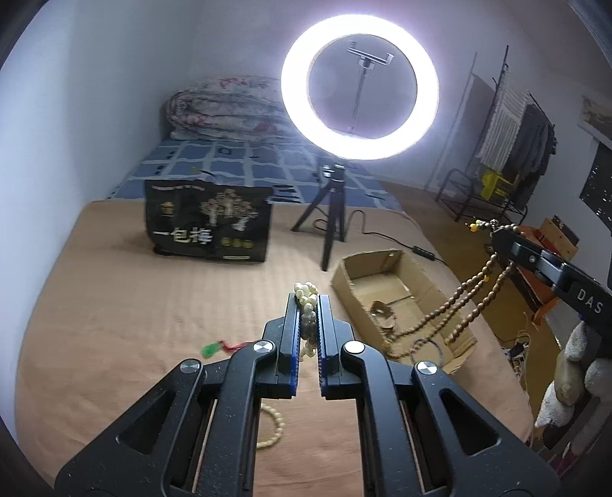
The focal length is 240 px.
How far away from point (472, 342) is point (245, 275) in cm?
42.7

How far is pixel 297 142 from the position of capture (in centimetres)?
115.5

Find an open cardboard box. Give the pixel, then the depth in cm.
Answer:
(386, 283), 46.1 cm

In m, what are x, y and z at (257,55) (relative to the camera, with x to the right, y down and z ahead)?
(-0.292, -1.102, 1.054)

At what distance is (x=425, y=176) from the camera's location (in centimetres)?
200.7

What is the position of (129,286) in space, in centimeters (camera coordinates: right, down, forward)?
(-30.6, 8.0, 31.7)

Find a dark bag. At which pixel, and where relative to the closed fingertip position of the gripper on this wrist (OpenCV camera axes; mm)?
(209, 222), offset (-169, -67, 254)

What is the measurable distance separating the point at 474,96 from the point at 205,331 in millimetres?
2566

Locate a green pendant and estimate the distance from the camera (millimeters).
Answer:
(210, 350), 285 millimeters

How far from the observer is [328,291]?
1.398 feet

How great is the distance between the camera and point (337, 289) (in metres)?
0.413

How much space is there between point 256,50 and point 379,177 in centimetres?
140.9

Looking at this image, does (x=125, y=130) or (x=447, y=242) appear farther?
(x=447, y=242)

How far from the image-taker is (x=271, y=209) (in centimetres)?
39.5

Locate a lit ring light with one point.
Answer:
[360, 88]

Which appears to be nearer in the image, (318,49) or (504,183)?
(318,49)

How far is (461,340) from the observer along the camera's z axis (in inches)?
12.93

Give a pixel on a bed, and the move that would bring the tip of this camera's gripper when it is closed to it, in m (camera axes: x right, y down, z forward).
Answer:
(115, 298), offset (-0.320, 0.062, 0.159)

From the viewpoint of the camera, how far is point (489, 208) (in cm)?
219.6

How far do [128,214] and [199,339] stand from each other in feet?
1.232

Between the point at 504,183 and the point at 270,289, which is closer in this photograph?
the point at 270,289

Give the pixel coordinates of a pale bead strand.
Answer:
[306,294]

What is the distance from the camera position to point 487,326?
1.378ft
